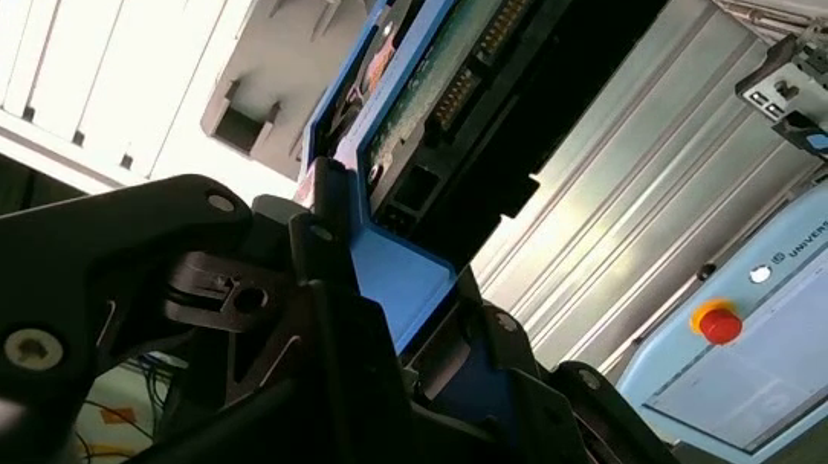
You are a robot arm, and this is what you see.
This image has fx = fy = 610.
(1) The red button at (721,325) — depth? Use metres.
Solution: 0.485 metres.
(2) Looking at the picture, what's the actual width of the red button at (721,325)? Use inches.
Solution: 1.2 inches.
